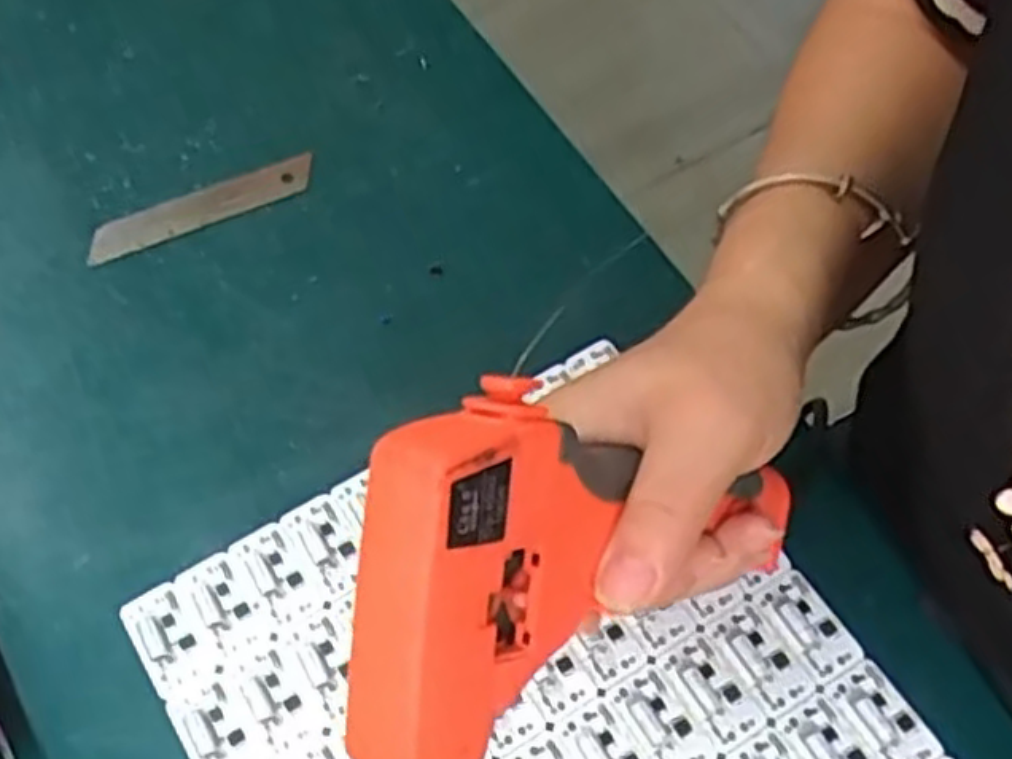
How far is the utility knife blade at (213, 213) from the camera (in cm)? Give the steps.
Endpoints: (88, 251), (312, 169)
True span ~ 9.6 cm
Span in pixels = sqrt((312 - 88)**2 + (251 - 169)**2) = 239 px
Focal length ~ 1010 px
Depth = focal length * true span / span in pixels = 1010 * 9.6 / 239 = 40.6 cm
